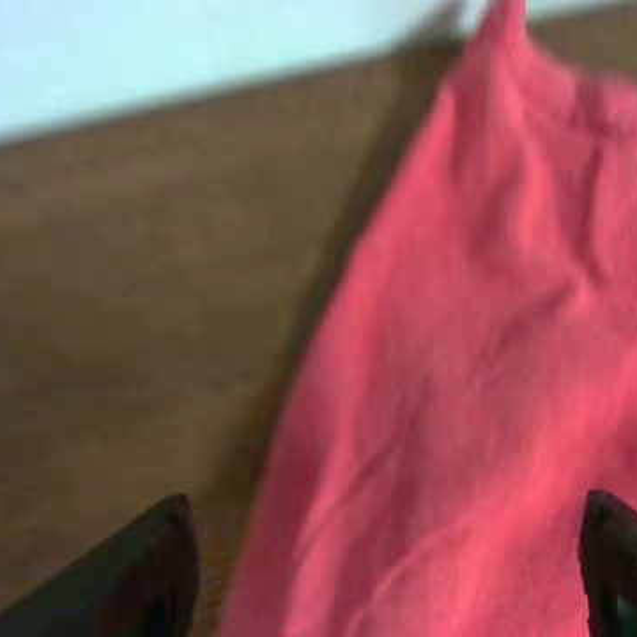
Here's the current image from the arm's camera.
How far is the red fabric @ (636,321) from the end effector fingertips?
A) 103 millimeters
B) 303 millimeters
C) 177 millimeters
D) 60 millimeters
A
